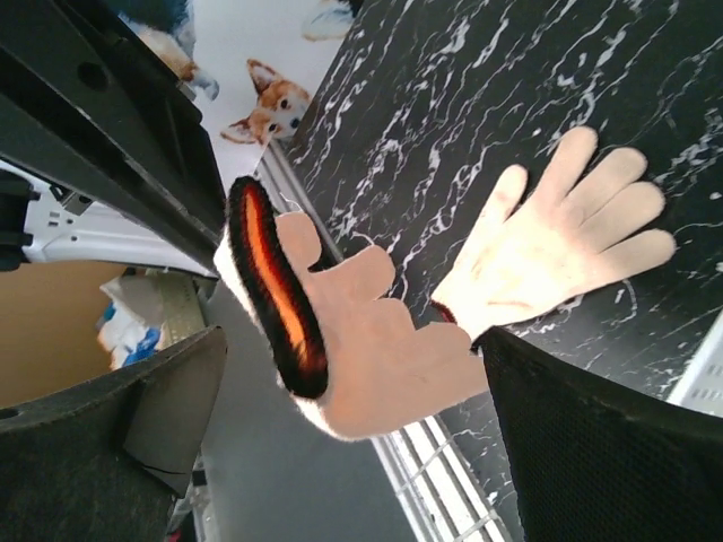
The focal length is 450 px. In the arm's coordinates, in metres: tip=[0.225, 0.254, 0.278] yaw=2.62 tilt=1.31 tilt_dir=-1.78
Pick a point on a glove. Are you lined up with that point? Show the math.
Glove: at (525, 260)
Spot straight below the gripper: (459, 350)
Error right in the picture: about -0.065 m (measured parallel to the ground, though from here the point appears right of the landing spot)
Error up in the picture: about 0.103 m
Picture right, in the arm's axes = (cos(yaw), sin(yaw)) = (cos(2.62), sin(2.62)) = (-0.867, 0.498)
Picture up, in the arm's axes = (-sin(yaw), cos(yaw)) = (-0.498, -0.867)
Move = error right * picture right + error up * picture up = -0.065 * (-0.867, 0.498) + 0.103 * (-0.498, -0.867) = (0.005, -0.122) m
New position = tip + move = (0.225, 0.254) + (0.005, -0.122) = (0.230, 0.132) m
Length of the move = sqrt(0.005^2 + (-0.122)^2) = 0.122 m
Lined up (within 0.02 m)? 0.122 >= 0.02, so no
